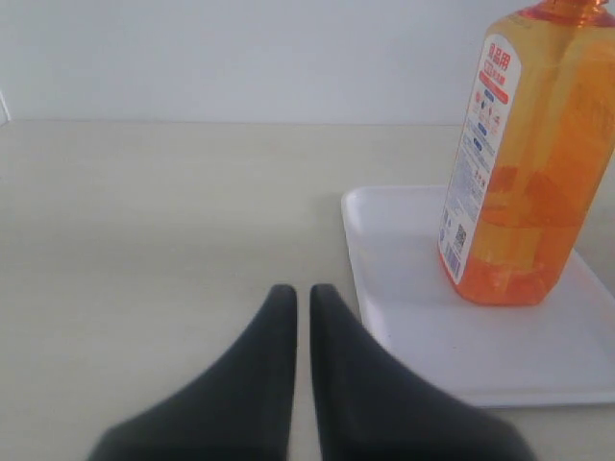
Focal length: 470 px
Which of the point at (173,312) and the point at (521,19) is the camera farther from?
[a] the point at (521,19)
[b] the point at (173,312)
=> [b]
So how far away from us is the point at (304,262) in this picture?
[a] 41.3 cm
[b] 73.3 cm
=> [a]
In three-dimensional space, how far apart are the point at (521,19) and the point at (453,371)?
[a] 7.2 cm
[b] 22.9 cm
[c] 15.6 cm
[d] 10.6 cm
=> [b]
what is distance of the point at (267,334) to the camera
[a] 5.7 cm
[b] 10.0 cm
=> [b]
